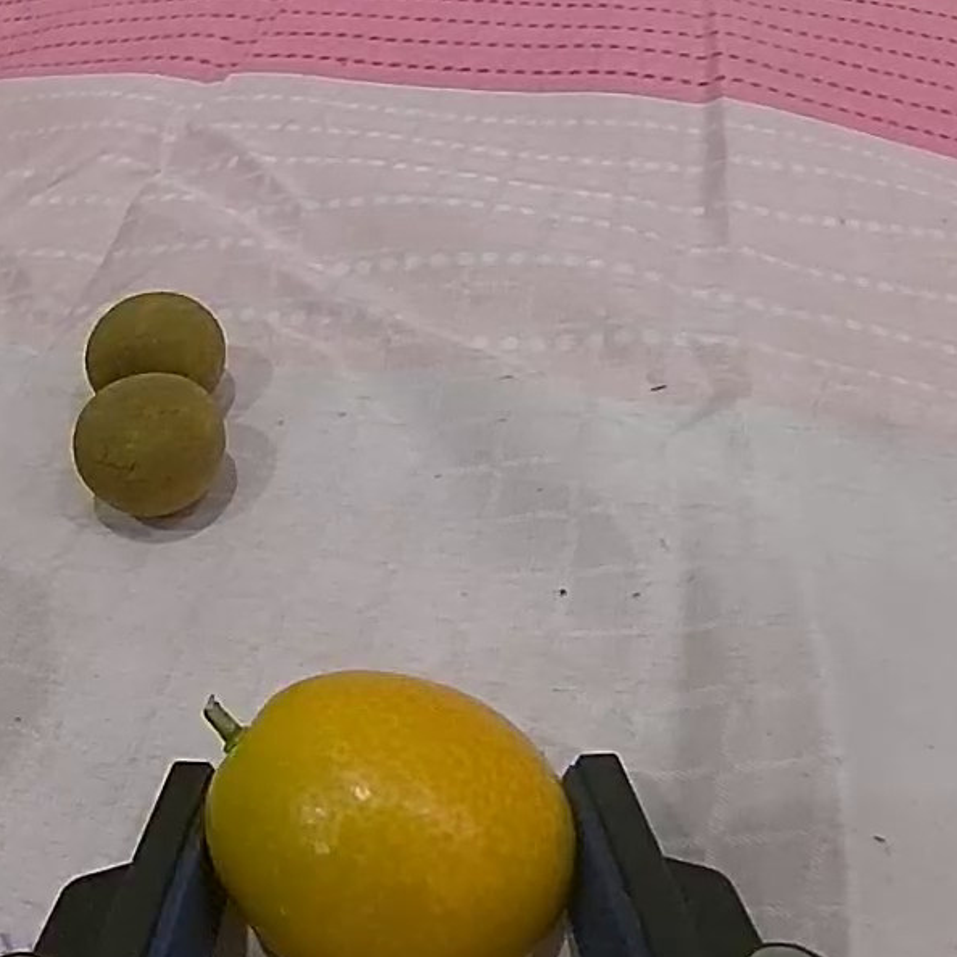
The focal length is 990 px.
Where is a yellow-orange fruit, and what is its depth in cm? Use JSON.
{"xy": [395, 833], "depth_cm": 9.5}
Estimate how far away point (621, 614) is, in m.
0.145
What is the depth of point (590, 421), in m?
0.171
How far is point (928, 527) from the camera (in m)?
0.150
